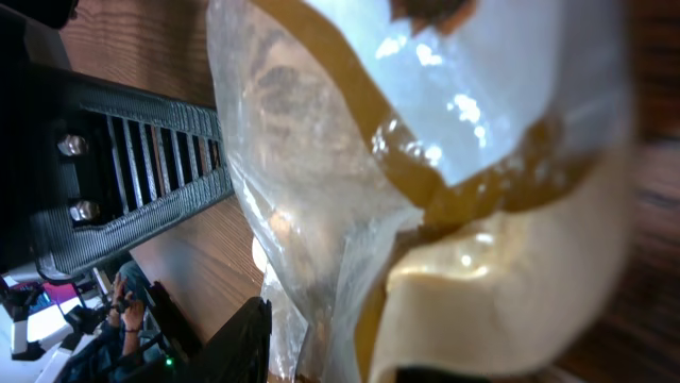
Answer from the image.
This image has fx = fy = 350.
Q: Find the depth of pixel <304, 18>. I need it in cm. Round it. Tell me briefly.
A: Close to 10 cm.
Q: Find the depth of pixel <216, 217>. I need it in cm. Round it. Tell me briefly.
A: Close to 22 cm.
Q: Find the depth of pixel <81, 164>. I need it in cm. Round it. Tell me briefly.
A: Close to 11 cm.
